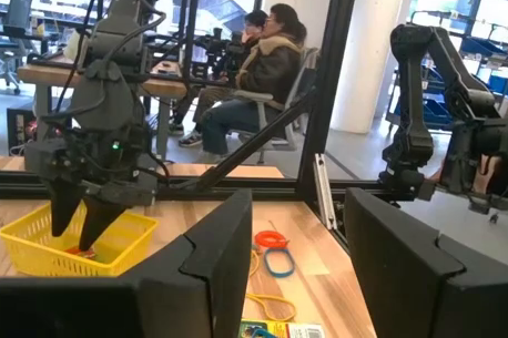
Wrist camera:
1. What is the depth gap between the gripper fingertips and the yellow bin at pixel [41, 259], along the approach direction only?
24.0 cm
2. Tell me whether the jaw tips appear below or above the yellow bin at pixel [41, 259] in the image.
above
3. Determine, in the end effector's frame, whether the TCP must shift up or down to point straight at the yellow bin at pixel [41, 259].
down
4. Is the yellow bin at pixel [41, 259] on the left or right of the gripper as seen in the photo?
left
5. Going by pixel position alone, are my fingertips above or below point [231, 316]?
above
